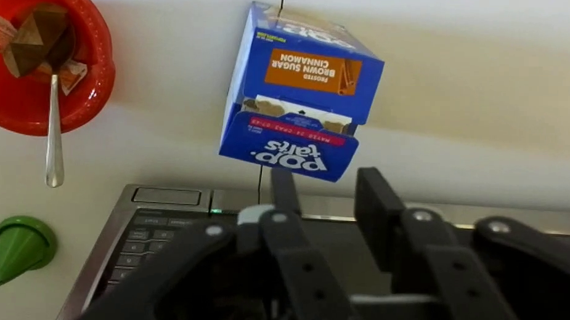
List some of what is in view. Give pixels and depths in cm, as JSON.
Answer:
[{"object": "blue box", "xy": [313, 73], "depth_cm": 29.9}, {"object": "green cone", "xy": [24, 252], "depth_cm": 47.6}, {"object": "spoon", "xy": [55, 135], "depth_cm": 39.2}]

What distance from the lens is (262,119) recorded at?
301 millimetres

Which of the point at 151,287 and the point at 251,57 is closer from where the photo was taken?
the point at 151,287

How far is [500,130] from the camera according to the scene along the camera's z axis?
485 mm

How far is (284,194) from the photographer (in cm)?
14.6

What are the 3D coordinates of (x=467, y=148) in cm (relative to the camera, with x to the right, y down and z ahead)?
(18.9, -1.3, 49.2)

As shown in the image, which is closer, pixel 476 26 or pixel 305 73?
pixel 305 73

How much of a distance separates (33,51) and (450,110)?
0.403 meters

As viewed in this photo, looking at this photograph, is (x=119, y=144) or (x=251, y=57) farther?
(x=119, y=144)

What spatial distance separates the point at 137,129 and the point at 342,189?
0.229 meters

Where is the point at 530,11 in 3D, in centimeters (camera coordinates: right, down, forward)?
(22.5, -13.8, 43.3)

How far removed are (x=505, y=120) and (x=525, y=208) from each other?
11.5 cm

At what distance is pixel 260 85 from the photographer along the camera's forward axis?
11.65 inches

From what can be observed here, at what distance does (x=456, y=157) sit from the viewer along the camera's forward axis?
1.627 feet

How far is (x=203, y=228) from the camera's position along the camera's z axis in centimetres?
11.8

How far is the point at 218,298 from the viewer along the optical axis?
0.391ft

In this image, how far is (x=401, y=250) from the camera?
13.2 centimetres

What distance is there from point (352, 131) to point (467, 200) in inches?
10.63
